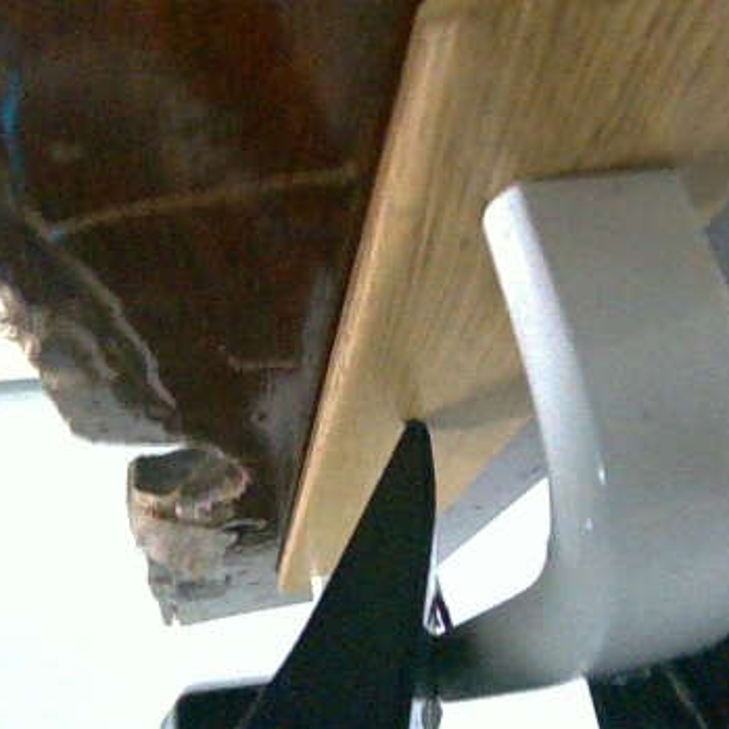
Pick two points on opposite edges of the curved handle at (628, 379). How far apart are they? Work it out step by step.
Physical span ≈ 3.7 cm
Edge pixels: (596, 673), (651, 172)
Apparent span = √((651 - 596)² + (673 - 172)²) = 504 px
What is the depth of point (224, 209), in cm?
6.3
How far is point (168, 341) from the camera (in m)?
0.079
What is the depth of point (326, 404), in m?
0.091
